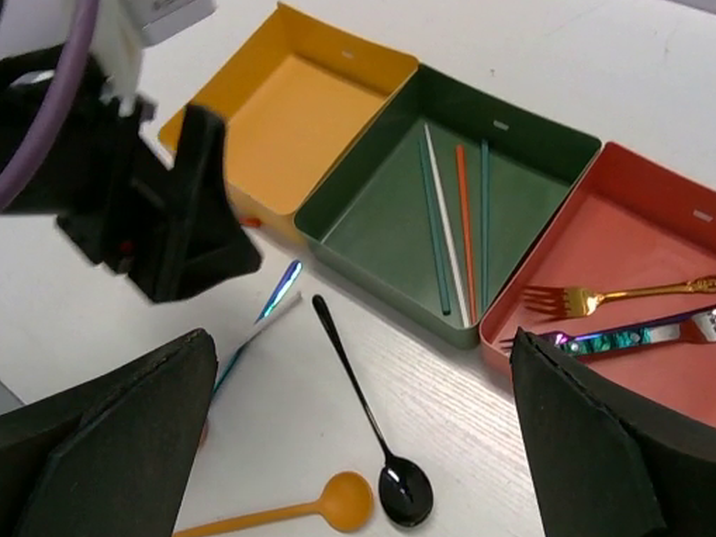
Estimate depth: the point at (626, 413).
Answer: 8.6 cm
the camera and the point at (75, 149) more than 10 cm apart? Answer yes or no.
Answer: Yes
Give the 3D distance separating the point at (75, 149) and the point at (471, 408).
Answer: 32.3 cm
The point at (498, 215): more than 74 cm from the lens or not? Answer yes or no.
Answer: No
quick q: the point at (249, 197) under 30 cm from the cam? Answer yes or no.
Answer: No
